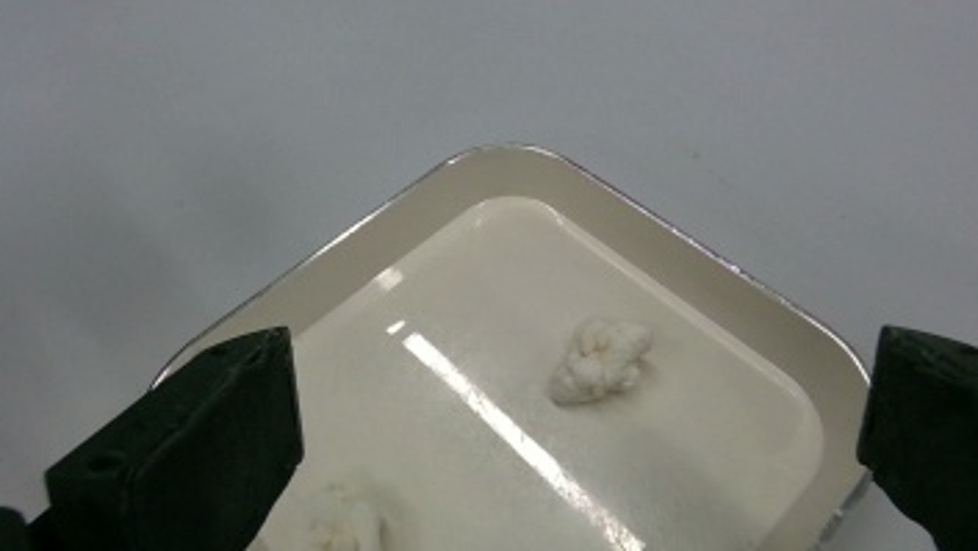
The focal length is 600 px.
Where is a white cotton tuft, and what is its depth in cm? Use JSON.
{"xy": [599, 369], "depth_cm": 15.6}
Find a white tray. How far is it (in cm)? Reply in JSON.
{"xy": [619, 519], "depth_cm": 14.6}
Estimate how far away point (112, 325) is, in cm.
20.2
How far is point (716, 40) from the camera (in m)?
0.252
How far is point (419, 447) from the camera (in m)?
0.163
